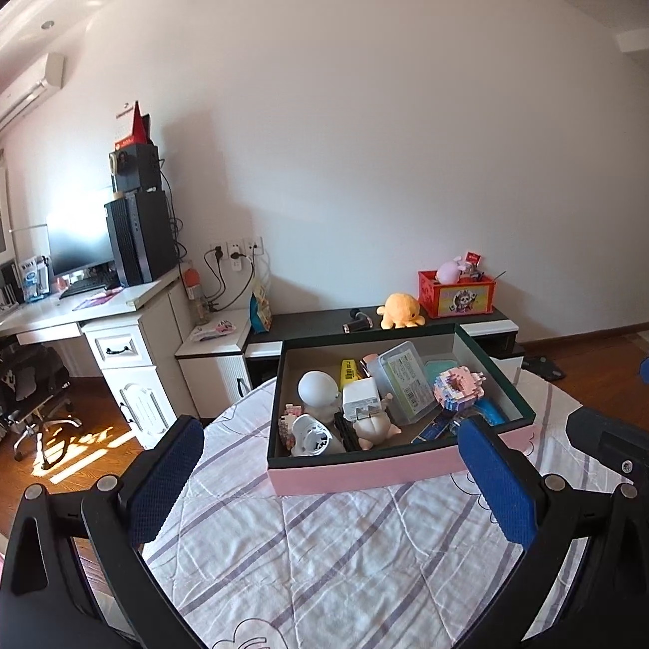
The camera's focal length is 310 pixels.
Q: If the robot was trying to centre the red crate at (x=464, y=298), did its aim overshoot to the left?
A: Yes.
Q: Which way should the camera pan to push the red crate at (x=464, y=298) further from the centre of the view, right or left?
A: Left.
